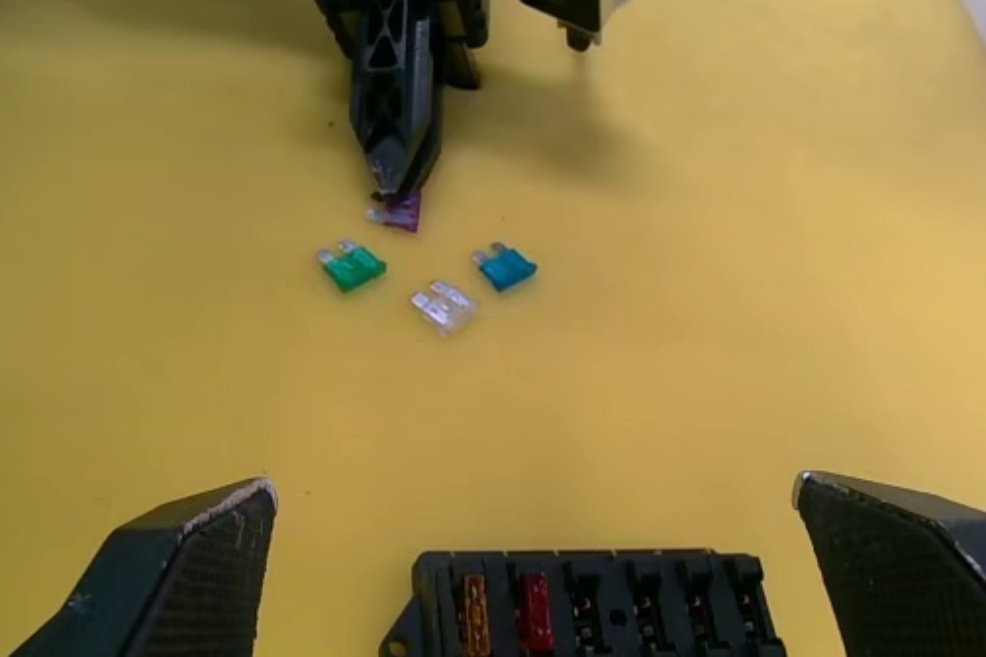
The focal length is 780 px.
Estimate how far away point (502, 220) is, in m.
0.279
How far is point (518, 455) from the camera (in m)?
0.233
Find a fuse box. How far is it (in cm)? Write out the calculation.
Location: (514, 648)
Edges: (379, 652), (785, 649)
Size in the image = √((785 − 379)² + (652 − 649)²) = 406 px
Actual size ≈ 10.0 cm
Depth = focal length × actual size / size in the image = 780 × 10.0 / 406 = 19.2 cm
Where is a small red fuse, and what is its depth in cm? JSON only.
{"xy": [475, 583], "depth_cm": 18.3}
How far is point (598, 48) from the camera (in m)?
0.347
